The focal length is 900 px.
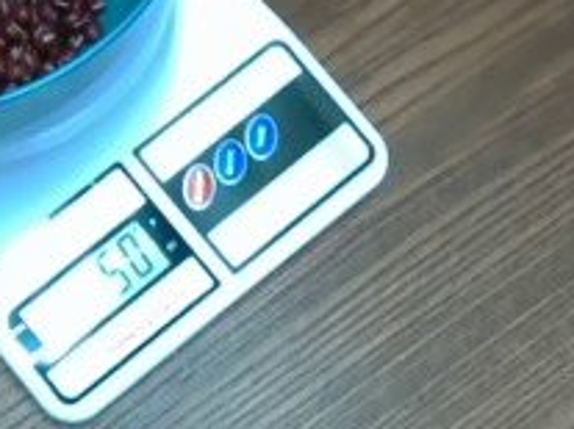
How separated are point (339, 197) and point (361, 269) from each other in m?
0.03

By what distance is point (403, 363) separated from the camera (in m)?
0.33

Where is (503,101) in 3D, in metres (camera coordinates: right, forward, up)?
(0.076, 0.369, 0.041)

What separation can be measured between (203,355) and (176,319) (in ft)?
0.07

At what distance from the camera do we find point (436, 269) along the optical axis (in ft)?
1.13

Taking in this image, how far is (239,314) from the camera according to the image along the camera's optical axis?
32.6 centimetres

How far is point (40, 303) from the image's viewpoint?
29.5 centimetres

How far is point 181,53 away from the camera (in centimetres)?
32.6

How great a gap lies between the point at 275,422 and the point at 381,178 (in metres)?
0.10

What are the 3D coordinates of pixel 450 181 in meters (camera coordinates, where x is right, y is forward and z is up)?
(0.056, 0.356, 0.011)

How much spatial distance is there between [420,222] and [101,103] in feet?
0.41

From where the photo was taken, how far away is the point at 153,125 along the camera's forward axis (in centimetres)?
31.7

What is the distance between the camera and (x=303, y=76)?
13.21 inches

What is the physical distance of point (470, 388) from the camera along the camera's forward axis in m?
0.33

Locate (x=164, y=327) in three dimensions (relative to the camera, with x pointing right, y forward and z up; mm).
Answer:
(-41, 304, -38)

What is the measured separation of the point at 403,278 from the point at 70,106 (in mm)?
134

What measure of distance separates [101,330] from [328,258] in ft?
0.29

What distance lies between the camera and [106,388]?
11.59 inches
